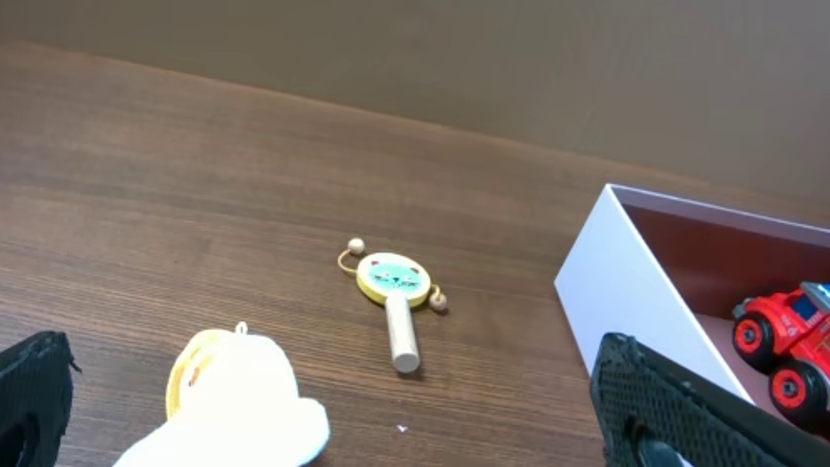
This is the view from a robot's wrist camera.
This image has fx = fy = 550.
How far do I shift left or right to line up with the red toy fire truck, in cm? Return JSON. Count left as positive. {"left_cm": -29.2}
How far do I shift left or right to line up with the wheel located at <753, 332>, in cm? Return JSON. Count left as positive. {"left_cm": -28.6}
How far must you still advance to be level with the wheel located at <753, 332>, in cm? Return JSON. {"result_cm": 21.1}
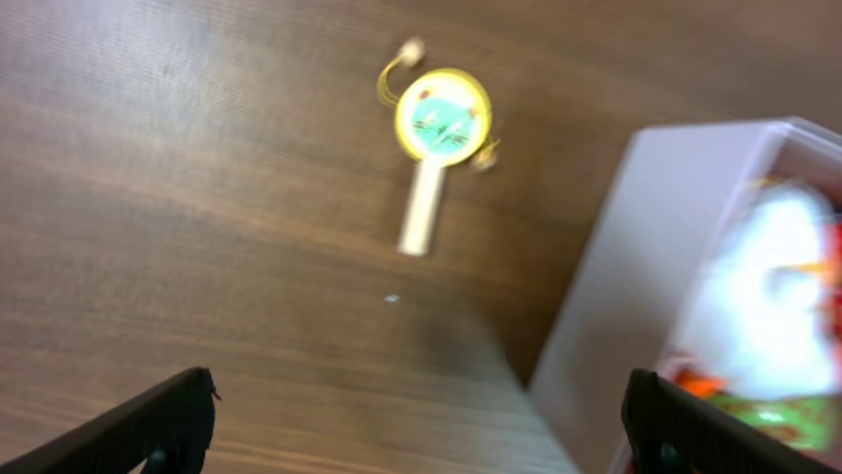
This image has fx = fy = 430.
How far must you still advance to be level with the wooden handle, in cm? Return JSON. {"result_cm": 14.8}
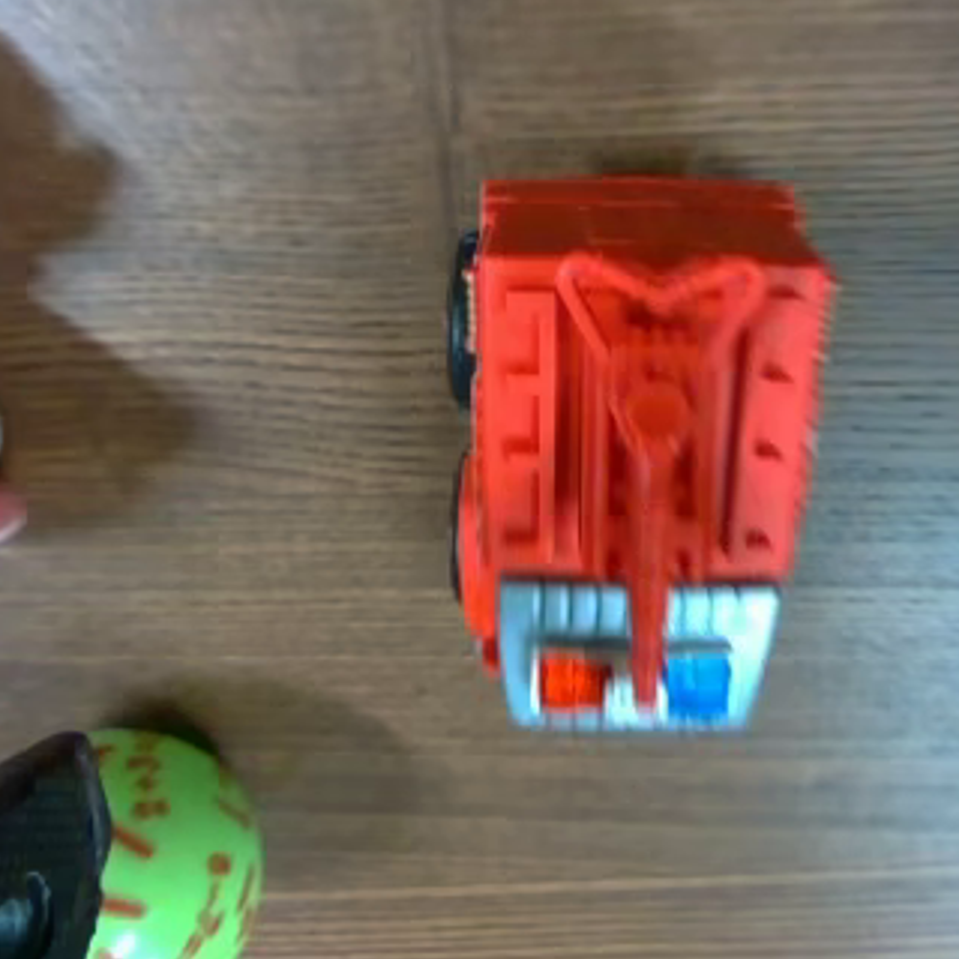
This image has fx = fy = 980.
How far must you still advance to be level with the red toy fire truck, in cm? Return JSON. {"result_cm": 3.9}
